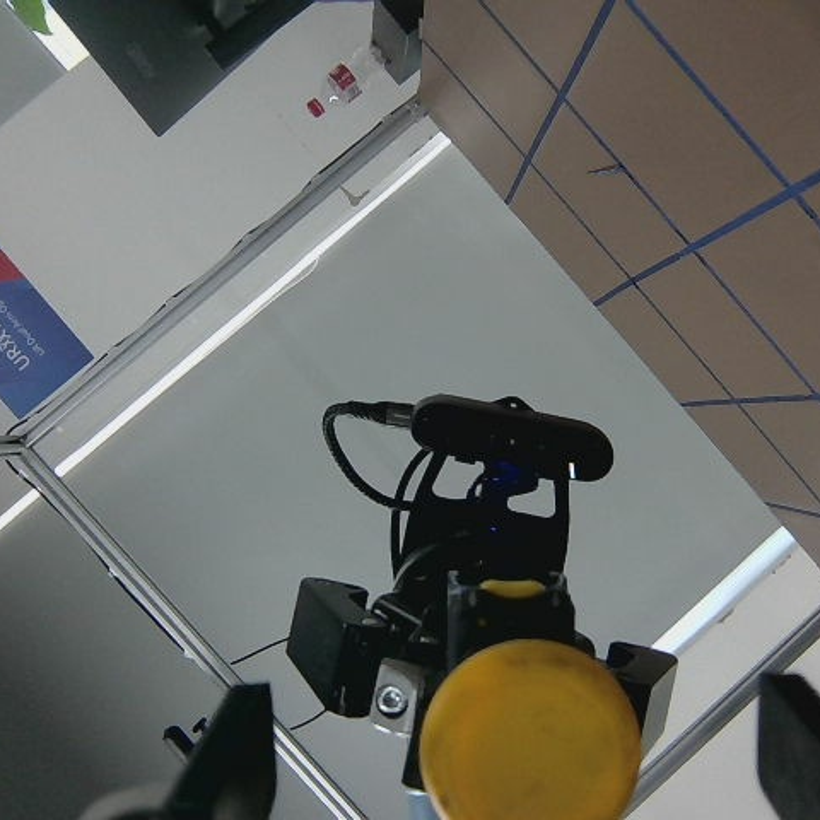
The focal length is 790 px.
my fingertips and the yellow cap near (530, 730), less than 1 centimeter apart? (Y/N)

N.

